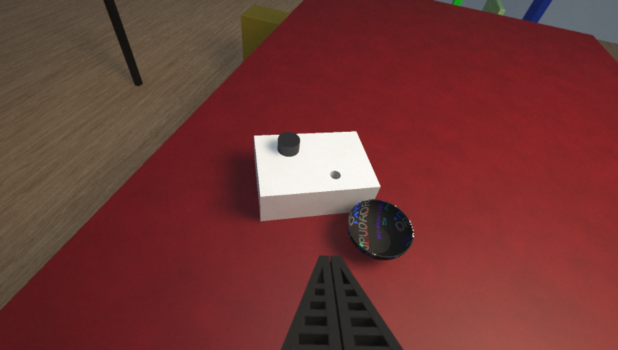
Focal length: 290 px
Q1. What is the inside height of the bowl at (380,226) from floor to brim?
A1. 1.3in

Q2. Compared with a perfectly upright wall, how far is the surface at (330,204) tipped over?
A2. 0 deg

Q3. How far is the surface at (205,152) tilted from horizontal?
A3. 0 deg

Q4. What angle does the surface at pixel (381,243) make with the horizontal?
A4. 0 deg

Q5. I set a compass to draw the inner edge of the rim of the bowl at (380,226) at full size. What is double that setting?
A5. 3.5in

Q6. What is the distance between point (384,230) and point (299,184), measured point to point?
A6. 5.8in

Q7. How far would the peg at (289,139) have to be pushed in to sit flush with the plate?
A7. 0.8in

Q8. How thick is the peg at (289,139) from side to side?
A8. 1.3in

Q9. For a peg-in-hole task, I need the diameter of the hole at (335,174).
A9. 0.7in

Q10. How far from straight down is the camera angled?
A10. 42 deg

